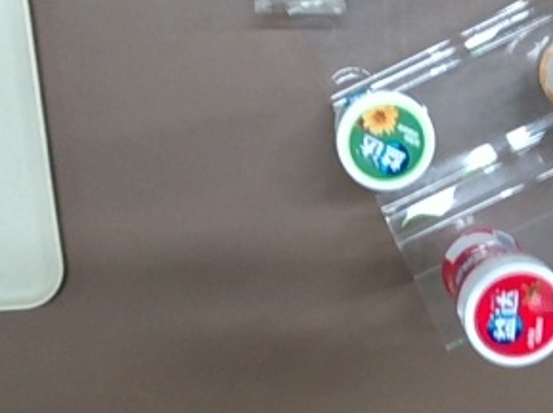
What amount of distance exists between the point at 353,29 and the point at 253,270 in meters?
0.21

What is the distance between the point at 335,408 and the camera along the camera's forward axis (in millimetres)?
623

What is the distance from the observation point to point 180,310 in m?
0.61

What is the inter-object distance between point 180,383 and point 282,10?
0.32m

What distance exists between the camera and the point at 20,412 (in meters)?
0.64

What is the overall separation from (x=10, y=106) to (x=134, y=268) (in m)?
0.16

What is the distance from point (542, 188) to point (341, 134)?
9.67 inches

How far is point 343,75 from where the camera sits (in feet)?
1.87

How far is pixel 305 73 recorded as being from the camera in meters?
0.57

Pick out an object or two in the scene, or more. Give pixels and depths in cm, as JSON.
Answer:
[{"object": "green gum", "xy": [385, 138], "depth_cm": 40.8}]

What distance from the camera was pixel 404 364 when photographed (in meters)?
0.61

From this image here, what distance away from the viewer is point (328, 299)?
605 mm

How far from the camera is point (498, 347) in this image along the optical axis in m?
0.36

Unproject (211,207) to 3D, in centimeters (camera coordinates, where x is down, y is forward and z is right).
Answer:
(0.1, 59.6, -5.0)

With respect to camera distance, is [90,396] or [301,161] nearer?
[301,161]

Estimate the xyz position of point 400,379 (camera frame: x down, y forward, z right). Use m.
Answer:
(0.146, 0.615, 0.106)

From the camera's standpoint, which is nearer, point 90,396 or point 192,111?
point 192,111
